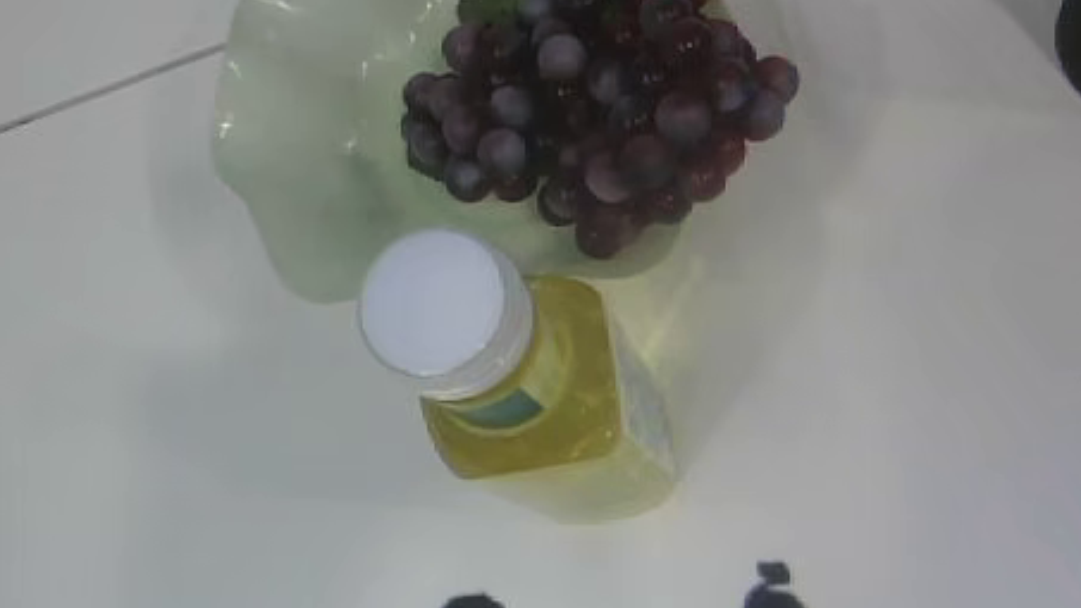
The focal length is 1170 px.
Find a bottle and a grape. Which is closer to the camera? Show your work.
Bottle: at (540, 406), depth ≈ 32.9 cm
Grape: at (662, 5), depth ≈ 41.5 cm
Compare the depths: 32.9 < 41.5
Closer to the camera: bottle
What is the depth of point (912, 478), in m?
0.446
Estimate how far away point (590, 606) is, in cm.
46.1
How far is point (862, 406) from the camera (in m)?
0.457
